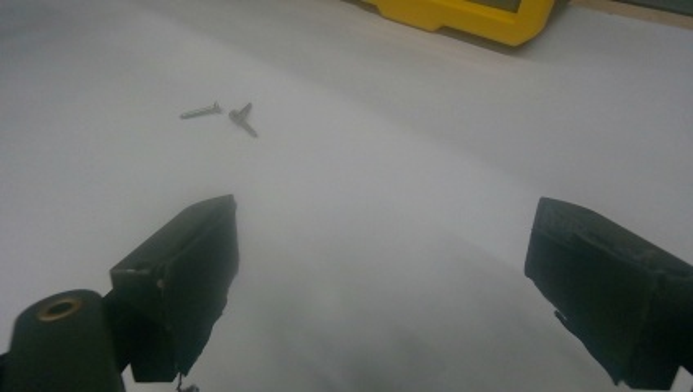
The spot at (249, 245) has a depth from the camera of 6 inches.
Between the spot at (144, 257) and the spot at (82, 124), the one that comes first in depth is the spot at (144, 257).
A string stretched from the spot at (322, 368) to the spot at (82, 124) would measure 8 inches.
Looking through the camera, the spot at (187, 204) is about 7 inches away.
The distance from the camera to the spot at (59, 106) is 9 inches.
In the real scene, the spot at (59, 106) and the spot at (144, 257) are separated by 9 inches, point to point.
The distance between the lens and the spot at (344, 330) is 5 inches.
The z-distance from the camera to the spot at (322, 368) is 5 inches.
